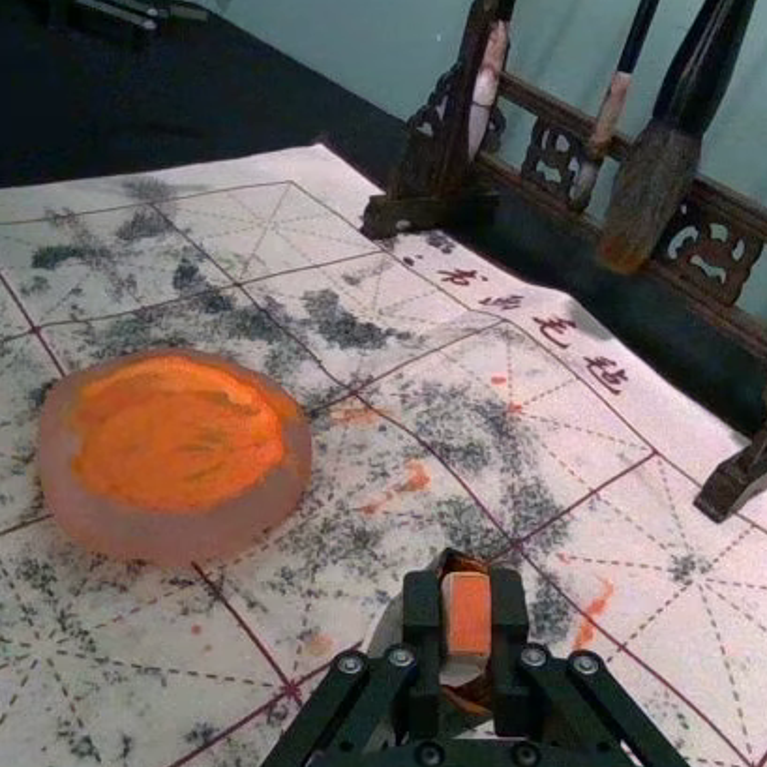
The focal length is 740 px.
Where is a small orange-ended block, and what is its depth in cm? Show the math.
Location: (462, 589)
Edges: (466, 572), (466, 681)
Size in pixels = 681 - 572 = 109 px
Real size ≈ 2.2 cm
Depth = focal length × real size / size in pixels = 740 × 2.2 / 109 = 14.9 cm
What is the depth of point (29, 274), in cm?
34.6
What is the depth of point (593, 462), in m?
0.314
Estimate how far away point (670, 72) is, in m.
0.302
